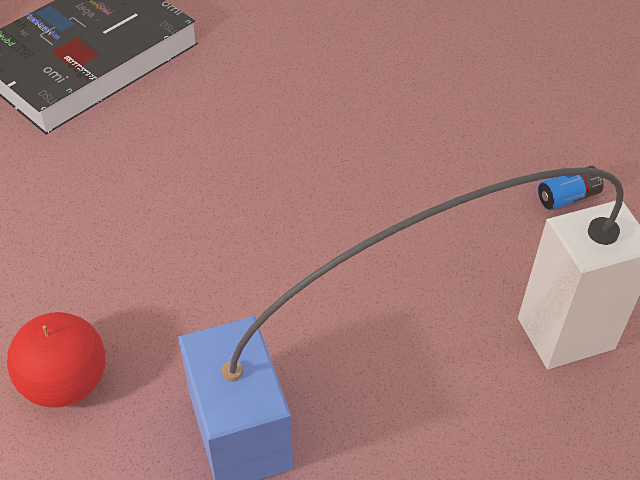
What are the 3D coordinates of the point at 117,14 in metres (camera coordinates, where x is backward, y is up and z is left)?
(-0.948, 0.226, 0.203)

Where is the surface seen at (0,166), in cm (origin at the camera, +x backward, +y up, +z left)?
(-85.4, 6.6, 28.9)

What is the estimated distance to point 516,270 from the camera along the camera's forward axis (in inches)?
30.76

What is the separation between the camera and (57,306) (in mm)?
756

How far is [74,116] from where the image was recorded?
894 millimetres

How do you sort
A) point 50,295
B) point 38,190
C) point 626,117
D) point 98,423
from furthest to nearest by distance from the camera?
point 626,117
point 38,190
point 50,295
point 98,423

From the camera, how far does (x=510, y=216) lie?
81.9cm

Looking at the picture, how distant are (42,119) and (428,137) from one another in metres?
0.357

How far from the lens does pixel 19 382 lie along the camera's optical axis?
661 millimetres

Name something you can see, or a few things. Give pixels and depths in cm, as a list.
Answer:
- battery [568,189]: 80.8 cm

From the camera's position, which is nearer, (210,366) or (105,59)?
(210,366)

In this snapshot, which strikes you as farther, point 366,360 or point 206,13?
point 206,13

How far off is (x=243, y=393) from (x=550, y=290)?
0.765 ft

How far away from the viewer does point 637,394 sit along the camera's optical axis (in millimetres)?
707

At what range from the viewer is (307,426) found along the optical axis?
2.259 feet

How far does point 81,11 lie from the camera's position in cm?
95.1

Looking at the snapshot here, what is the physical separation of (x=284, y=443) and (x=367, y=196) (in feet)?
0.899

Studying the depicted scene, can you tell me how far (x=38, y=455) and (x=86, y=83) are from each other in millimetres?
366
